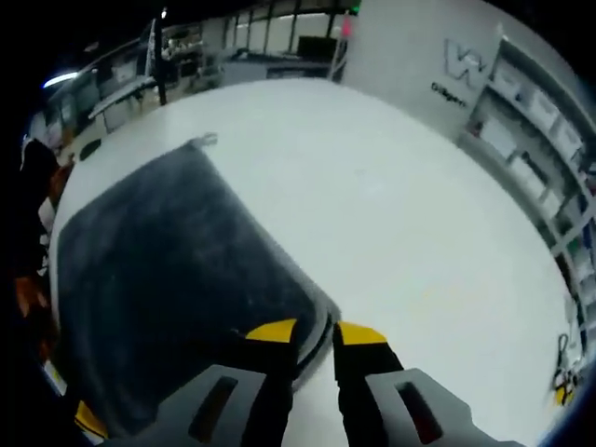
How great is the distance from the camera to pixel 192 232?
0.563 feet

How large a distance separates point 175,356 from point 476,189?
2.052 feet

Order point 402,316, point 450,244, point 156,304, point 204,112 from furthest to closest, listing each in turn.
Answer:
1. point 204,112
2. point 450,244
3. point 402,316
4. point 156,304

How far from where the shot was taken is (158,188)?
20.2cm

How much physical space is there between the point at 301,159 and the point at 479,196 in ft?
1.429

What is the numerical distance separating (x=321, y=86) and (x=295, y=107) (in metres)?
0.388

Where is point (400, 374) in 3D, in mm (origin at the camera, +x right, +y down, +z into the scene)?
(34, 53, 54)

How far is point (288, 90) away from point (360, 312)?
2.291 feet

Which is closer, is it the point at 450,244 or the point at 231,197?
the point at 231,197

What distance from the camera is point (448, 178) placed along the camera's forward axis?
35.3cm

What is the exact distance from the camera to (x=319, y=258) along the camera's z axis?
0.632ft

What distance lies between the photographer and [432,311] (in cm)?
17.2

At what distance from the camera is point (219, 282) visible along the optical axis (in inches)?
5.82

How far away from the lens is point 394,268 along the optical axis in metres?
0.198

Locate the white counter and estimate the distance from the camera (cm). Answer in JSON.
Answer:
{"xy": [400, 242], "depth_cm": 22.0}

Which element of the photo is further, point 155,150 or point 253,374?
point 155,150

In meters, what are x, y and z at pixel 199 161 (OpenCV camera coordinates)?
(-0.164, -0.105, 0.245)

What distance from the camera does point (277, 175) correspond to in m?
0.258
